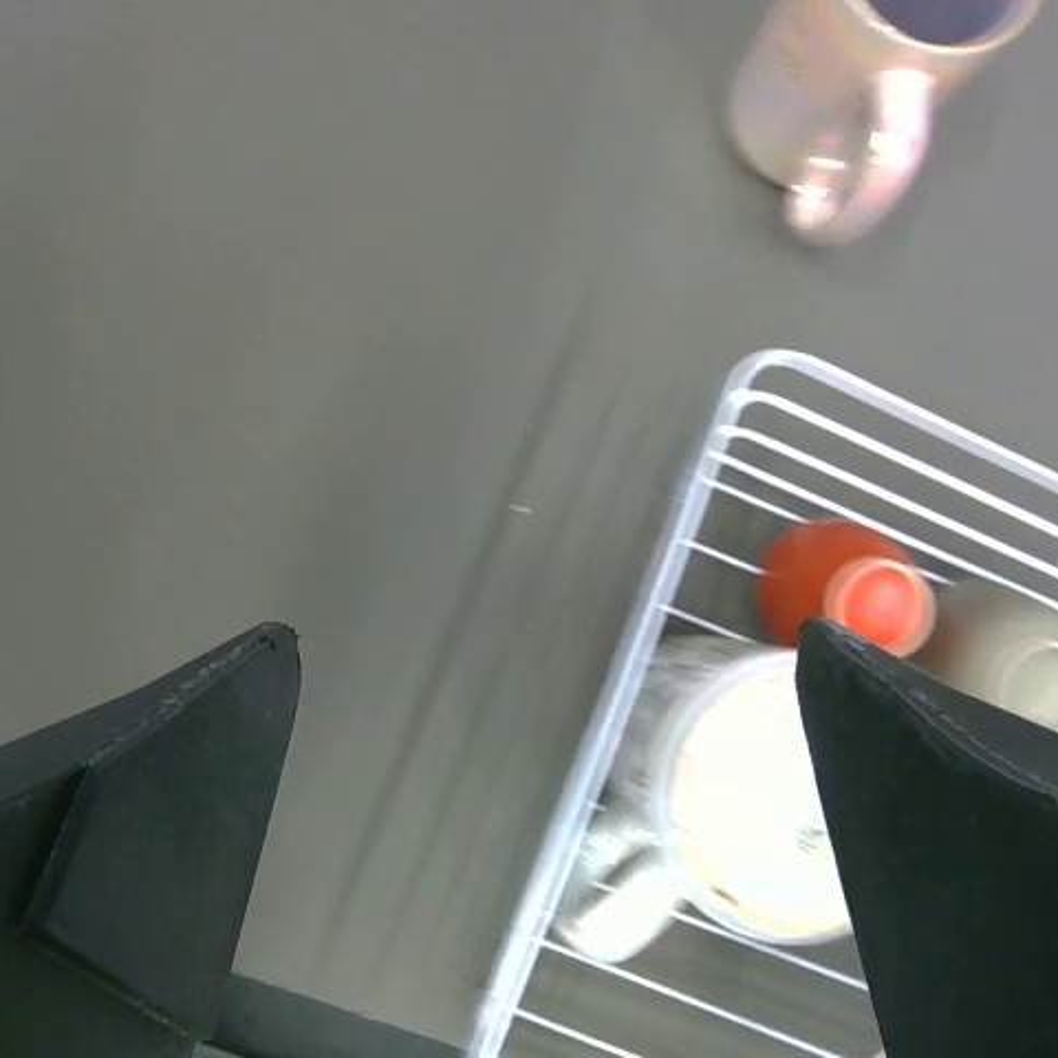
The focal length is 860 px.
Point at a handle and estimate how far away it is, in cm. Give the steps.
Position in the image: (843, 197)
Opposite edges: (805, 237), (931, 78)
Apparent size = sqrt((931 - 805)^2 + (237 - 78)^2) = 203 px
Physical size: about 8.2 cm
Depth = focal length * physical size / apparent size = 860 * 8.2 / 203 = 34.7 cm
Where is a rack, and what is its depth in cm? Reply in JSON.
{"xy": [803, 441], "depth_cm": 41.2}
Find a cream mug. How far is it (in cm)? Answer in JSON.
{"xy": [843, 82], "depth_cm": 34.3}
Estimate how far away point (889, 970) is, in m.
0.108
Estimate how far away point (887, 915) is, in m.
0.108
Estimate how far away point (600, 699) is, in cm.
38.4
